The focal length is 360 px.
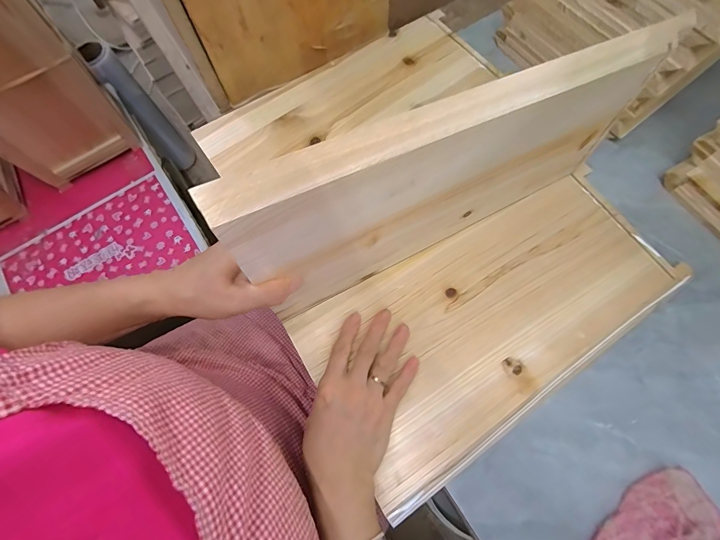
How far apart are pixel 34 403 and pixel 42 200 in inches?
33.83

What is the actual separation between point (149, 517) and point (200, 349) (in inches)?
12.87

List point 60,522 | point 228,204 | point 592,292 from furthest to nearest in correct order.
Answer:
point 592,292 → point 228,204 → point 60,522

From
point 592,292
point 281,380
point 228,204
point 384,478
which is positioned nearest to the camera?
point 228,204

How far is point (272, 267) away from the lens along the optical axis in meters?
0.311

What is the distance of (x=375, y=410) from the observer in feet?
1.221

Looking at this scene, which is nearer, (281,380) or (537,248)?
(537,248)

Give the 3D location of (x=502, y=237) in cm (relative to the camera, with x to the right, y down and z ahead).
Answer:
(17.9, -4.2, 45.7)

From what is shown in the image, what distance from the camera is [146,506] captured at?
0.605ft

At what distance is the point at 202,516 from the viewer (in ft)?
0.637

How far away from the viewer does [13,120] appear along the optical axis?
2.154ft

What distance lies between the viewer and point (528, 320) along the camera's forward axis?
423mm

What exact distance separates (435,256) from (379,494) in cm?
26.6

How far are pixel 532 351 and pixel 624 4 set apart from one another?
41.0cm

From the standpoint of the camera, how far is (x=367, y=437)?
365 mm

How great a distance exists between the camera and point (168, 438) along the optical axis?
0.693 ft

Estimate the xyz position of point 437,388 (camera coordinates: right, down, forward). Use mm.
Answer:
(85, 130, 402)

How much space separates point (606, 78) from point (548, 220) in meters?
0.184

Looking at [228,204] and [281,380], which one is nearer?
[228,204]

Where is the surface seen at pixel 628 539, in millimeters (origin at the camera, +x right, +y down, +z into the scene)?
(255, 256, 352)

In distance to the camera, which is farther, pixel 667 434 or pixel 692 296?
pixel 692 296

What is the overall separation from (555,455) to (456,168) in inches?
12.66

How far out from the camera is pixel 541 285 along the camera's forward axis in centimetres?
43.6
